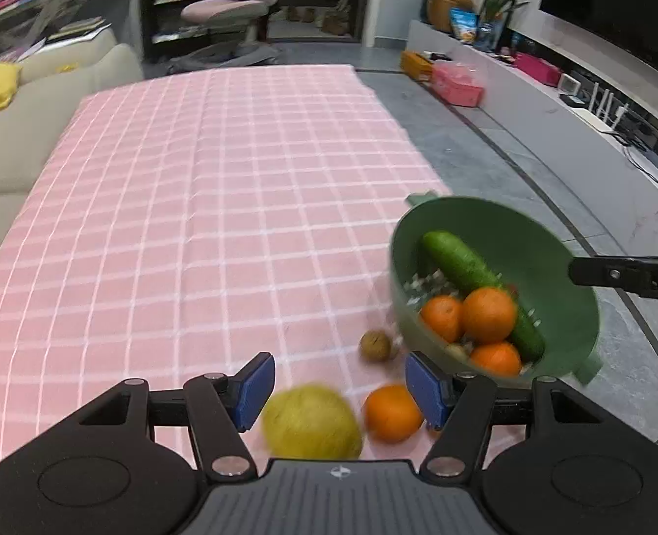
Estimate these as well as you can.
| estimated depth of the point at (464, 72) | 1.734 m |
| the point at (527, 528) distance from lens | 0.039 m |
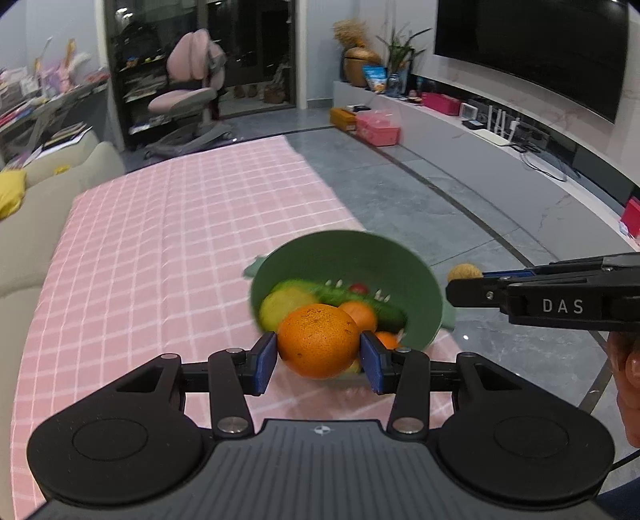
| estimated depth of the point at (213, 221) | 0.517 m |
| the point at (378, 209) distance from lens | 1.290 m |
